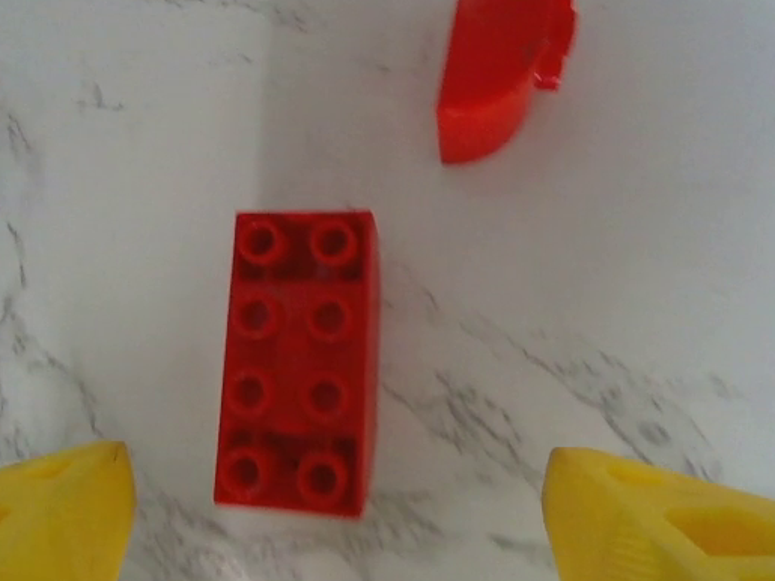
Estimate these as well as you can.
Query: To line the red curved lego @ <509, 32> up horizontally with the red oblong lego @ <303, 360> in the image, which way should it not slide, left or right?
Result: Right
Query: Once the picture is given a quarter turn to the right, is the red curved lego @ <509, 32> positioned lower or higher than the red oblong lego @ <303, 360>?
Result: Lower
